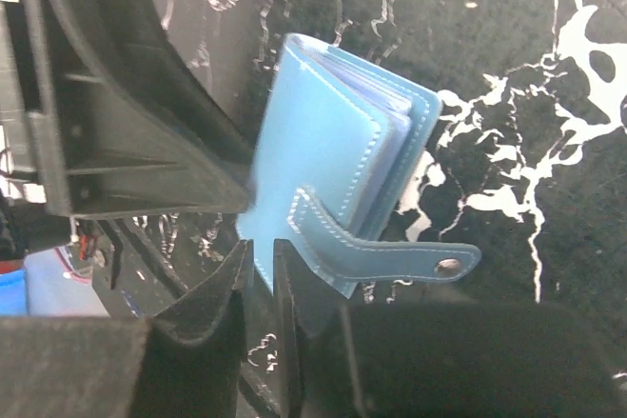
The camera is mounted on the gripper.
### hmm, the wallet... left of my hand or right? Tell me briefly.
Easy: right.

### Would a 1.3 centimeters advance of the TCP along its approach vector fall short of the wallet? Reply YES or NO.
YES

